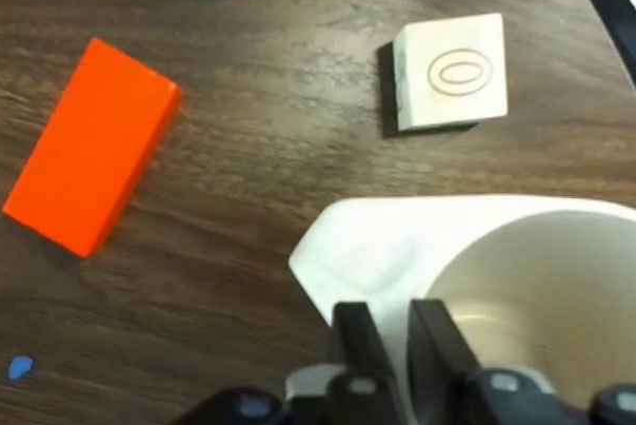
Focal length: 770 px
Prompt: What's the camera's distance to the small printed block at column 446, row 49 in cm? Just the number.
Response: 23

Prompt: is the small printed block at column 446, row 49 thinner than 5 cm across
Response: Yes

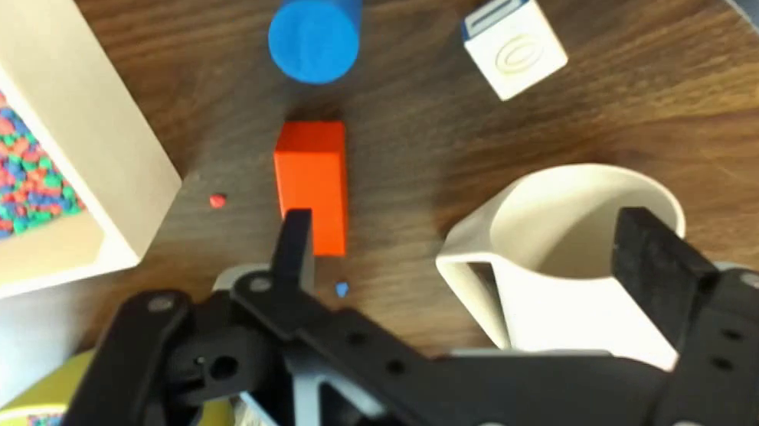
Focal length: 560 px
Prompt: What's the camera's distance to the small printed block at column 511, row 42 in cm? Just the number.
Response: 21

